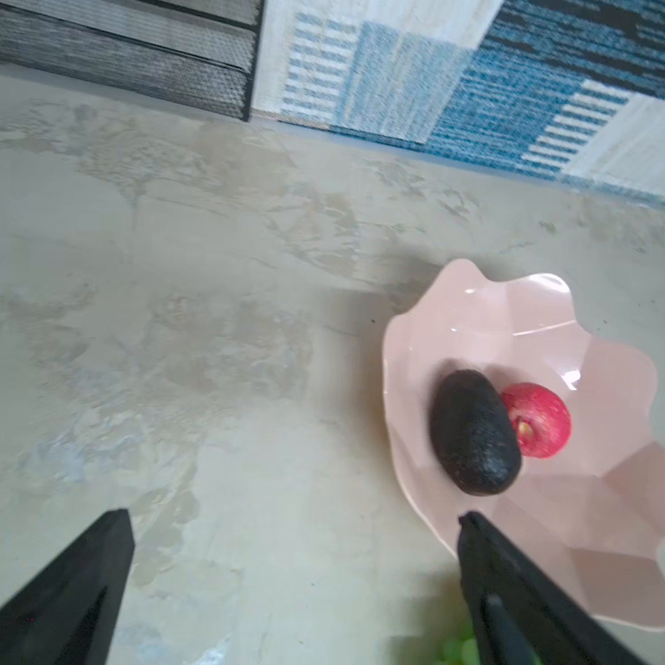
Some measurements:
Turned upside down, would this picture show the red fruit at x=540, y=417 on the gripper's right?
No.
To fix the centring error on the glossy pale-pink faceted bowl at x=591, y=509, should the camera be rotated right or left?
Right.
Would shifting the gripper slightly rightward, as seen by the camera, bring it nearer to the red fruit at x=540, y=417?
Yes.
